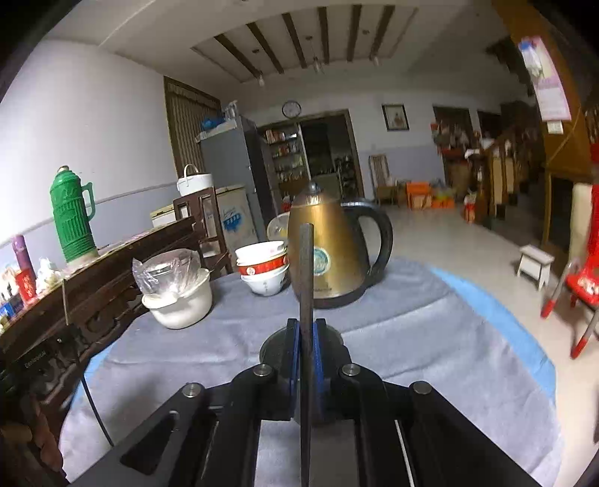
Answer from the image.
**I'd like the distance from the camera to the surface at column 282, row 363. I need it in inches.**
3.3 in

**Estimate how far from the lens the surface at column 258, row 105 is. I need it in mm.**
3784 mm

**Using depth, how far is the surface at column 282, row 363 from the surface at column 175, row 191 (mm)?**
2592 mm

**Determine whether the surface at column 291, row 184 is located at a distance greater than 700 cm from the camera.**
no

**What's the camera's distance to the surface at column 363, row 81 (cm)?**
338.1 cm

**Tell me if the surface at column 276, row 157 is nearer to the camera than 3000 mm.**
no

